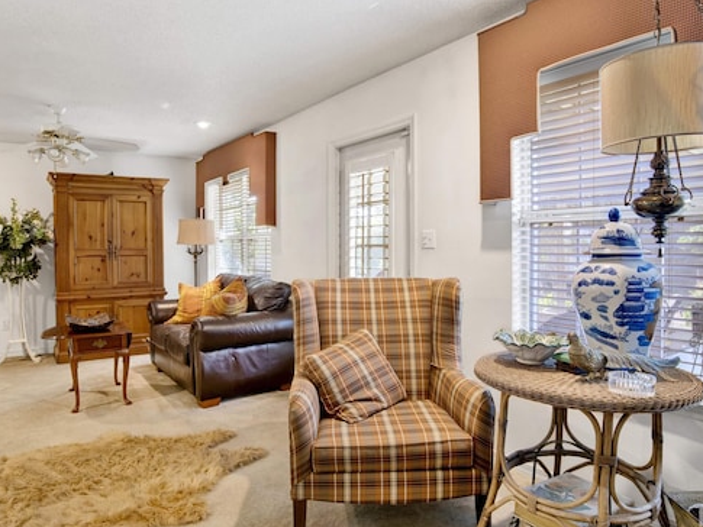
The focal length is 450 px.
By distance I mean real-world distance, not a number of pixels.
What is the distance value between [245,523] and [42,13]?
2.71 metres

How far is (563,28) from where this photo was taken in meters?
2.18

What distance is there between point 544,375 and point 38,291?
5.56 m

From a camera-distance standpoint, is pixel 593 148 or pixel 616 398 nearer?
pixel 616 398

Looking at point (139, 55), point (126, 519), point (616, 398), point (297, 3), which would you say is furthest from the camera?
point (139, 55)

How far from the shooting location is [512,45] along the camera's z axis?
239 centimetres

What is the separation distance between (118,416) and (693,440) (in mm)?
3243

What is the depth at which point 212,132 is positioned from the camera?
189 inches

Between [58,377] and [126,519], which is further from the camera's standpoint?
[58,377]

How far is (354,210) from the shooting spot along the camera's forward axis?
11.9ft

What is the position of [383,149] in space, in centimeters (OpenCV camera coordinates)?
(23, -84, 334)

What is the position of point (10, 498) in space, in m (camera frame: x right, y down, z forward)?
(-1.55, 1.07, 2.00)

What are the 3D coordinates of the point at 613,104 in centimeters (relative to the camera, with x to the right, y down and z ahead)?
(83, -51, 148)

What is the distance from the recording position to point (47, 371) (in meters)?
4.31

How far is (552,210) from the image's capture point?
7.61ft

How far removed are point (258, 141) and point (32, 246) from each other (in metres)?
2.69

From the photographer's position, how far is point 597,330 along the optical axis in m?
1.54

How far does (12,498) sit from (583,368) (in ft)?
8.05

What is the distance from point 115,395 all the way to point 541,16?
150 inches

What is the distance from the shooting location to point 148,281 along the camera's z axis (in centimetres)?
518

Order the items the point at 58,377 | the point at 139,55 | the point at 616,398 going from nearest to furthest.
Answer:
the point at 616,398
the point at 139,55
the point at 58,377

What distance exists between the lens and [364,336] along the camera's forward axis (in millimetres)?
2203

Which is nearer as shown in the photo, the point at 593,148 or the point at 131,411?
the point at 593,148
